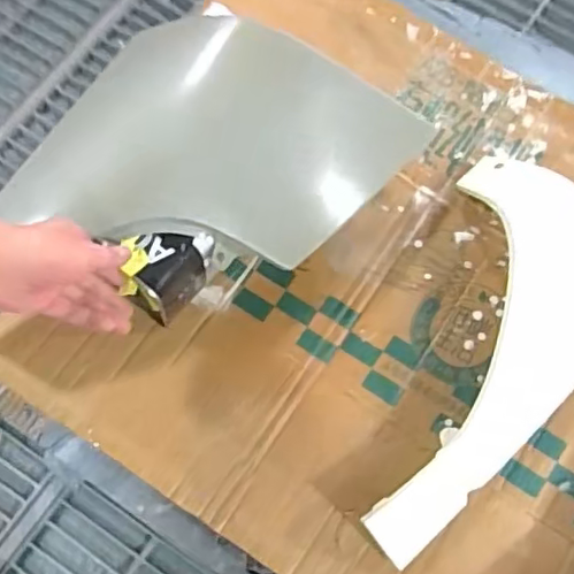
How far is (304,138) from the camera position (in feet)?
2.207

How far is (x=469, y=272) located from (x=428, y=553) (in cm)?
28.6

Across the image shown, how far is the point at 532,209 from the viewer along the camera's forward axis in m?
0.707

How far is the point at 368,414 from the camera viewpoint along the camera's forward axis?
0.665m

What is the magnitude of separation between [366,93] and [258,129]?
0.352 feet

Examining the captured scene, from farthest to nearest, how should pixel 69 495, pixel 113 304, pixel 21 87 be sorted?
pixel 21 87 → pixel 69 495 → pixel 113 304

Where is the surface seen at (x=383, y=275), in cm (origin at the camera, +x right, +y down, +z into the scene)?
(9.8, -1.0, 71.8)

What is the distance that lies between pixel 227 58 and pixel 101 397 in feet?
1.104

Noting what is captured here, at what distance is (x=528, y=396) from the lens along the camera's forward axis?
25.36 inches

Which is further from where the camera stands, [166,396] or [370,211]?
[370,211]

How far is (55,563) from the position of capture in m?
1.156

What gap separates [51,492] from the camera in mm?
1192

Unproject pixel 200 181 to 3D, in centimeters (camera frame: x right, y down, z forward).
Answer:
(-7.8, -9.3, 63.6)

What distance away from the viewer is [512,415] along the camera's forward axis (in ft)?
2.087

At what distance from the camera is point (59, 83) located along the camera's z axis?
150.9cm

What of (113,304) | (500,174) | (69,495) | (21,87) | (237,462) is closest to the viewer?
(113,304)

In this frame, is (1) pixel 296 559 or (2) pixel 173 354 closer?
(1) pixel 296 559

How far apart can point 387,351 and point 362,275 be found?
83 mm

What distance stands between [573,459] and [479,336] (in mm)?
146

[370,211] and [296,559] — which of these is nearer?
[296,559]

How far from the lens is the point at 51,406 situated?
64.1 cm

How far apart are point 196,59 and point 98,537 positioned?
859 millimetres

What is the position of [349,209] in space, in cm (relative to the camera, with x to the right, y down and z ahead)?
(5.8, -7.1, 66.6)
